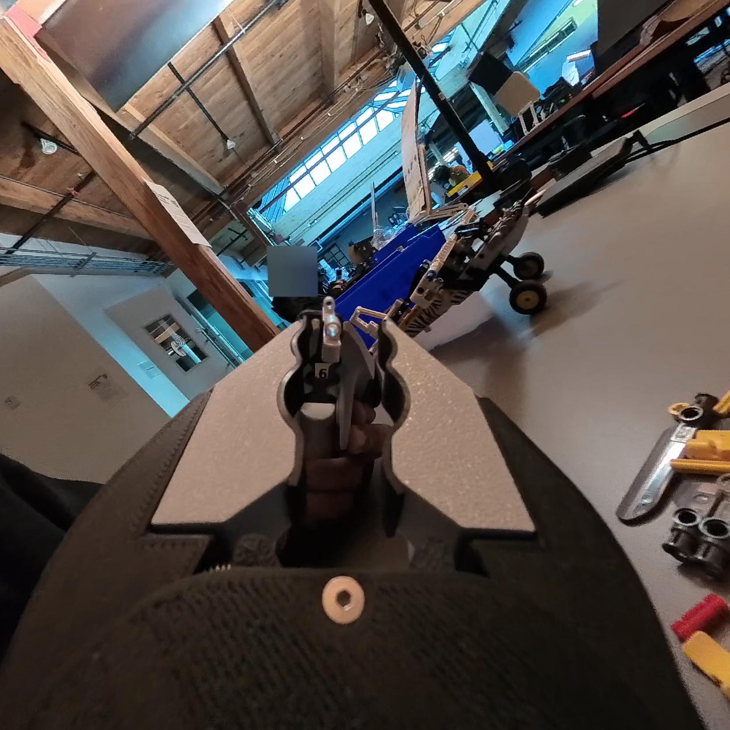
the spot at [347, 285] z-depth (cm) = 256.7
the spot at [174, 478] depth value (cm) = 7.0
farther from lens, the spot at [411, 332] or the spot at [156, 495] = spot at [411, 332]
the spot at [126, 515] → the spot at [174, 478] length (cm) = 1.0
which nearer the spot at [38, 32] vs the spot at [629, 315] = spot at [629, 315]
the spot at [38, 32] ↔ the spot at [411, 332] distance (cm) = 289.8
